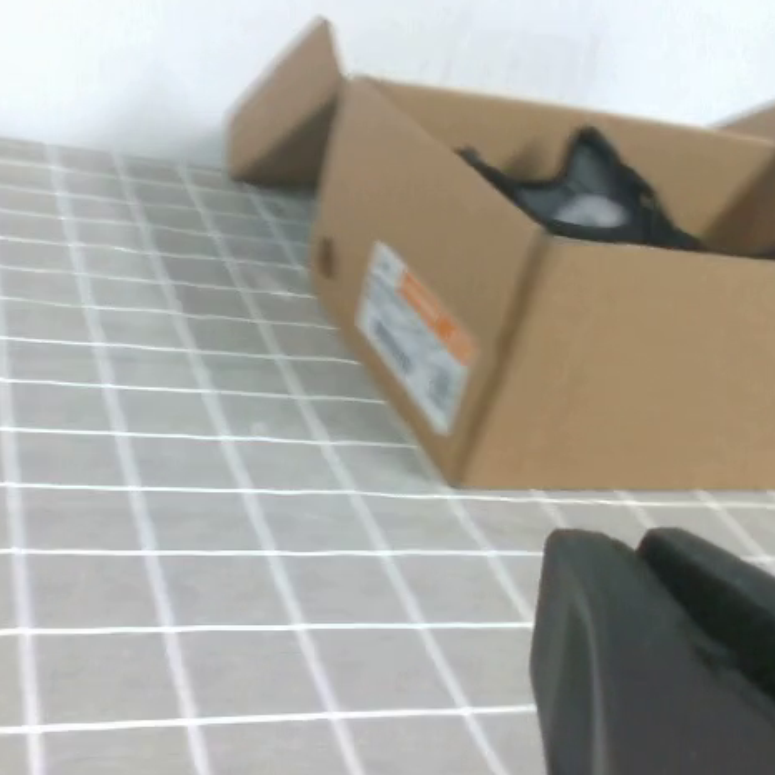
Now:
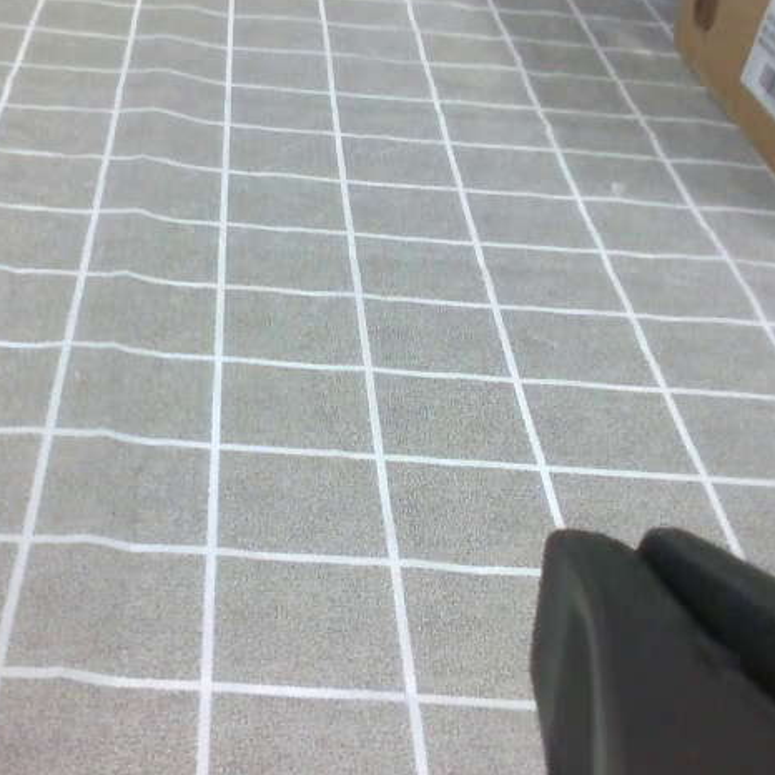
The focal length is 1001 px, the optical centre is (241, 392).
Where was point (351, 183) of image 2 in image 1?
[15, 431]
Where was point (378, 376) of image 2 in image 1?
[35, 639]
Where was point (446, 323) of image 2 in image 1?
[104, 575]
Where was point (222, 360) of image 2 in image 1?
out of view
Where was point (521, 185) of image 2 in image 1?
[176, 427]
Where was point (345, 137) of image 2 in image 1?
[10, 382]
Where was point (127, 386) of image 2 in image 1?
out of view
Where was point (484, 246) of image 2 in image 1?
[142, 491]
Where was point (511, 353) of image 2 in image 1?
[164, 600]
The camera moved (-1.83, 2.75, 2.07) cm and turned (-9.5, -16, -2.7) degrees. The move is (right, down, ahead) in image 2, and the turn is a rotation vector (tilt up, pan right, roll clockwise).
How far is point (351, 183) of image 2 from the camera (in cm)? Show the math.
Match in image 1: (15, 431)
Lens distortion: small
With the camera's turn undone = (15, 431) rotated by (9.5, 16, 2.7) degrees = (301, 260)
Parallax in y = 260 − 183 = 77 px
Pixels from centre = 260 − 392 = -132 px
Depth = (focal length × move down − pixels from centre × move ahead) / parallax = (1001 × 2.75 − (-132) × 2.07) / 77 = (2752.75 − (-273.24)) / 77 = 3025.99 / 77 = 39.3 cm
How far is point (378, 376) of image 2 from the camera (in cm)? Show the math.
Match in image 1: (35, 639)
Lens distortion: small
With the camera's turn undone = (35, 639) rotated by (9.5, 16, 2.7) degrees = (313, 461)
Parallax in y = 461 − 376 = 85 px
Pixels from centre = 461 − 392 = 69 px
Depth = (focal length × move down − pixels from centre × move ahead) / parallax = (1001 × 2.75 − 69 × 2.07) / 85 = (2752.75 − 142.83) / 85 = 2609.92 / 85 = 30.7 cm
